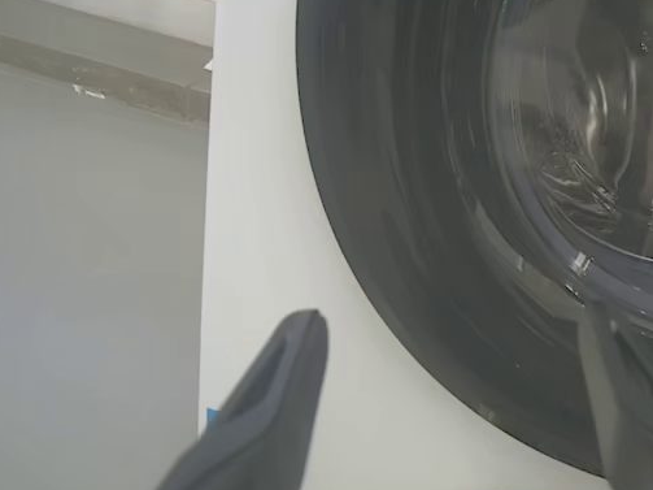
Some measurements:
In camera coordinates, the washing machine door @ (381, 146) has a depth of 0.34 m.
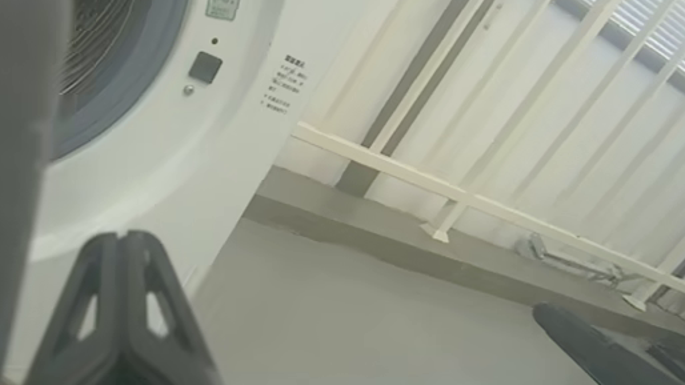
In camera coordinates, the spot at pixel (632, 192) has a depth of 2.37 m.
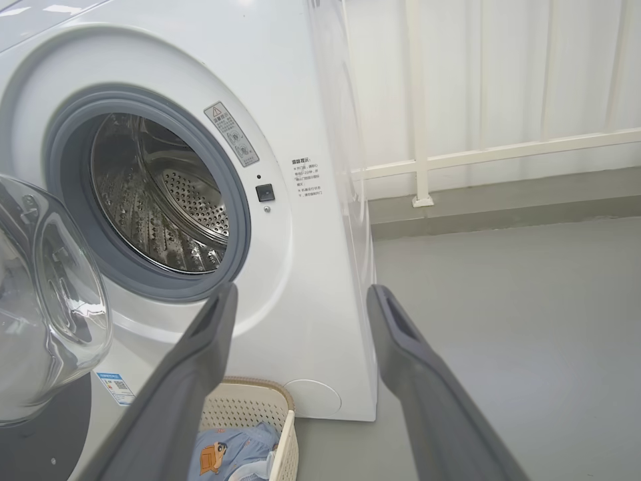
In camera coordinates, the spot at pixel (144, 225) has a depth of 0.75 m.
